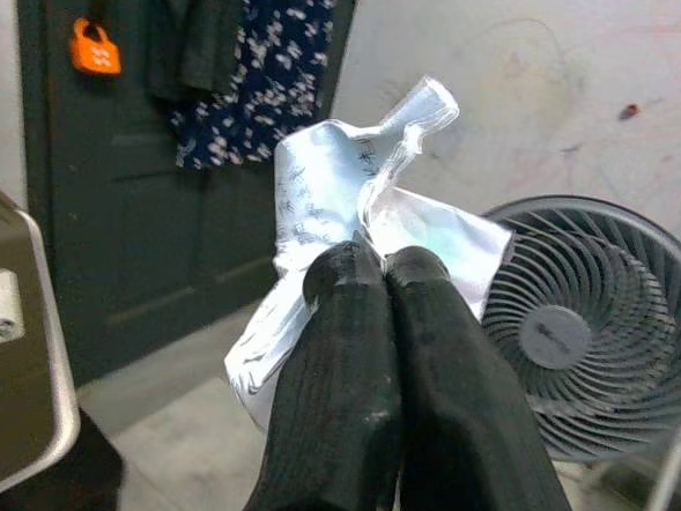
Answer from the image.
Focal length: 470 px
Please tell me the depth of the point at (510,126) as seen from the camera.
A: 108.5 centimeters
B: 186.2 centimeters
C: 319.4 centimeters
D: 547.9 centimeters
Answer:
A
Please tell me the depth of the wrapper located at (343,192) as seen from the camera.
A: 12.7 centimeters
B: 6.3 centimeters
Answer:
A
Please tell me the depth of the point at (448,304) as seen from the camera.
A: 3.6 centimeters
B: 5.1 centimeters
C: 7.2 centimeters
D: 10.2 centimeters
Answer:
C
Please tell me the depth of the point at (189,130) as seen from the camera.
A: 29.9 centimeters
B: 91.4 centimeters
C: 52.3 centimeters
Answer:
B
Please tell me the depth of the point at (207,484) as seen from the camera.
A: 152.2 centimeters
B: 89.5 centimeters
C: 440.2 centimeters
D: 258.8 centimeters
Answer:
B
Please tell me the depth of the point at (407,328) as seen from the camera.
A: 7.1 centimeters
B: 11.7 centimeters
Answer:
A
